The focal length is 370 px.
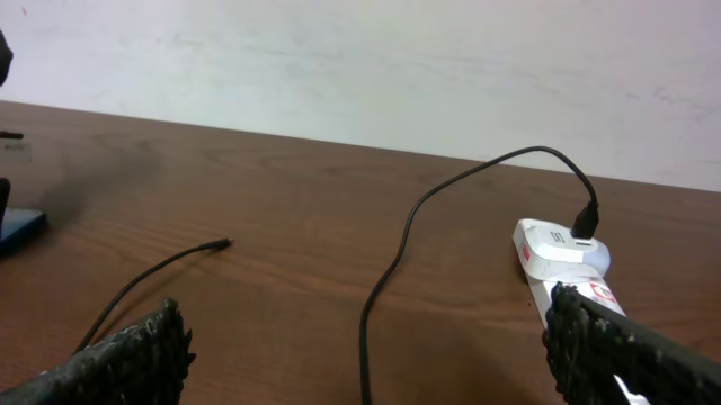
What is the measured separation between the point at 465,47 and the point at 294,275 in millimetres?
403

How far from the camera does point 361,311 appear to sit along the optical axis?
315 mm

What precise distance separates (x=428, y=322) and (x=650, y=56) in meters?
0.493

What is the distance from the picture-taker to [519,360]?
281 millimetres

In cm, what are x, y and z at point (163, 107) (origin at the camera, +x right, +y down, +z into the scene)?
(-34.5, -16.7, 64.8)

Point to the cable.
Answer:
[397,263]

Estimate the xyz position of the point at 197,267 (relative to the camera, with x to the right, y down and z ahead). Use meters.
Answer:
(-0.153, 0.064, 0.350)

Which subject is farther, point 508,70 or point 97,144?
point 97,144

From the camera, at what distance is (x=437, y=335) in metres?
0.298

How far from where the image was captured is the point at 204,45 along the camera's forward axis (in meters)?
0.582

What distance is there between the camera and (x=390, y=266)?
367mm

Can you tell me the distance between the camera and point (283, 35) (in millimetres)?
554

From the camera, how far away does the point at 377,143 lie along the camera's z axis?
2.026ft

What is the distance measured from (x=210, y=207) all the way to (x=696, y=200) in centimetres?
68.1

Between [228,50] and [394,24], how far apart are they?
0.266 metres

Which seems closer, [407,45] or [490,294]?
[490,294]

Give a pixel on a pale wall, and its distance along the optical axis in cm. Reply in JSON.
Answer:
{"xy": [361, 56], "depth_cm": 55.2}

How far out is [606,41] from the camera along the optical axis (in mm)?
495

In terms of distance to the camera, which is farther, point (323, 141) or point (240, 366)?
point (323, 141)
